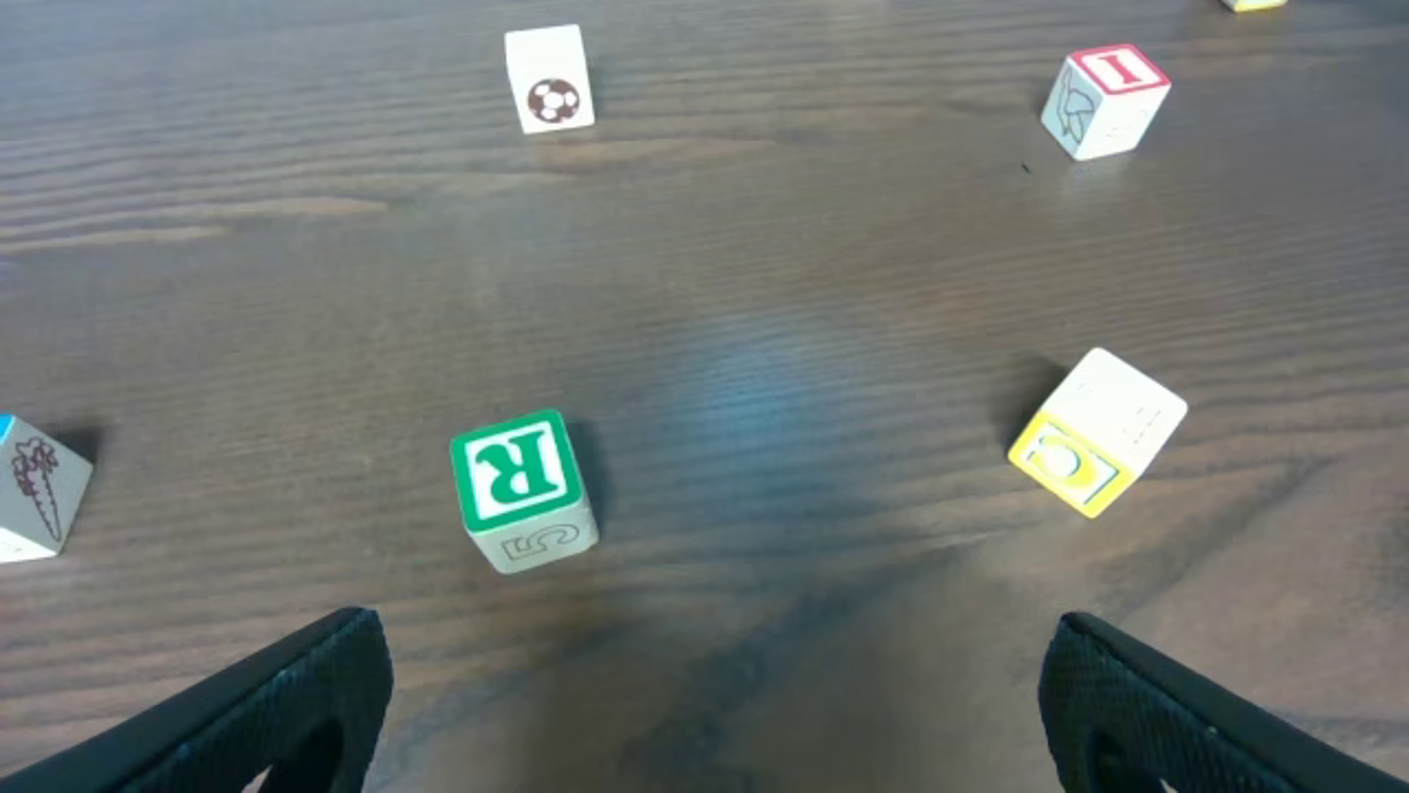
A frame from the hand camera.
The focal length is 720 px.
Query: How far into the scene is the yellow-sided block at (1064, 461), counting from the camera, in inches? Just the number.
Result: 8
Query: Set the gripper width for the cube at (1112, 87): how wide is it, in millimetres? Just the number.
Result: 40
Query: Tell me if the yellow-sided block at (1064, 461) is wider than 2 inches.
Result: Nope.
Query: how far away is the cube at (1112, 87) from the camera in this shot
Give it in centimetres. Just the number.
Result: 27
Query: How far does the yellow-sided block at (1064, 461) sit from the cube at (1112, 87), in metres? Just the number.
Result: 0.16
